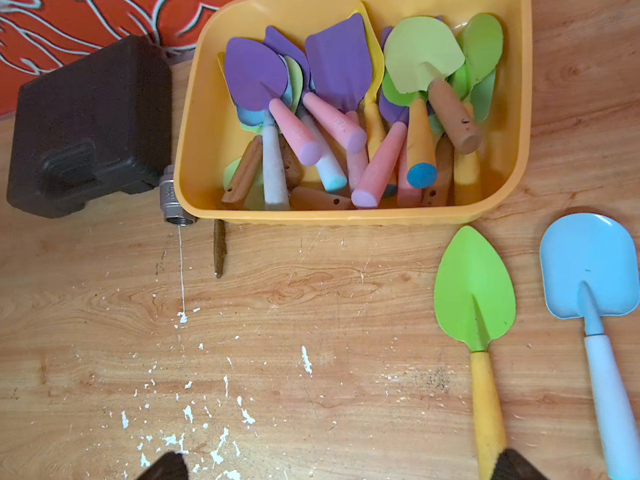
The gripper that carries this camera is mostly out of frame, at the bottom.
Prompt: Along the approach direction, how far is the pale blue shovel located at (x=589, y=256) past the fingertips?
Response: 21 cm.

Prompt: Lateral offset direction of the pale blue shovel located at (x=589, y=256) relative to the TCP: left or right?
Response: Right.

